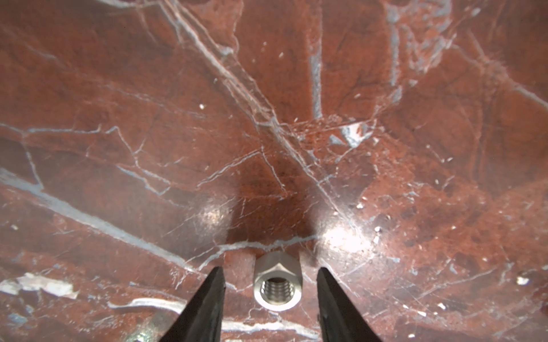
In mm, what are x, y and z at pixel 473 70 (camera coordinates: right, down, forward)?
(79, -37, 75)

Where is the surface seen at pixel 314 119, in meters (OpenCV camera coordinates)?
(0.018, -0.020, 0.082)

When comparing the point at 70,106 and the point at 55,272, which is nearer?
the point at 70,106

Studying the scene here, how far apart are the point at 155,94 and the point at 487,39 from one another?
131 mm

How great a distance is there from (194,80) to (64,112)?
5.9cm

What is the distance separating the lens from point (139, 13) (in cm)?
7.2

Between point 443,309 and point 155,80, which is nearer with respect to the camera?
point 155,80

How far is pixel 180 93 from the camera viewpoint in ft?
0.261

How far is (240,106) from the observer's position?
81 millimetres

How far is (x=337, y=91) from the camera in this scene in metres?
0.078

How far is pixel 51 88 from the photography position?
8.0 centimetres

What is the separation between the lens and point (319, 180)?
89 millimetres

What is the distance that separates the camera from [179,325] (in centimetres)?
6.2

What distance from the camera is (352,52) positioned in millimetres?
74

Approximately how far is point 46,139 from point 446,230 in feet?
0.632

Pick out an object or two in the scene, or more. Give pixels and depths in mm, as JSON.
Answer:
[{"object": "silver nut", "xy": [278, 284], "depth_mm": 103}]

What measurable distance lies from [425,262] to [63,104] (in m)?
0.185
